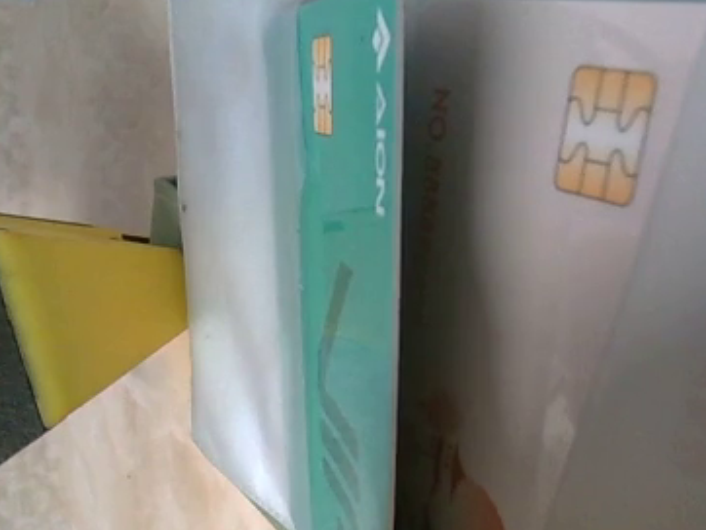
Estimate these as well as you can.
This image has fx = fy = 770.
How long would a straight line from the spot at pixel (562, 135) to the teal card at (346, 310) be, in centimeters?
3.0 centimetres
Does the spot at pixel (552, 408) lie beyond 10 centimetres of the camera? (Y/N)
N
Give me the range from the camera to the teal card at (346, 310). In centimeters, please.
8.7 centimetres
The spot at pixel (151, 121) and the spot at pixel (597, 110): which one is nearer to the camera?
the spot at pixel (597, 110)
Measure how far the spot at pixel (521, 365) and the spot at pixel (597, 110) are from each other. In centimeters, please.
2.8 centimetres
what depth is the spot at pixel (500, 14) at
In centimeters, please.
8.3 centimetres
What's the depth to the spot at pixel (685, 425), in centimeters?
6.7 centimetres
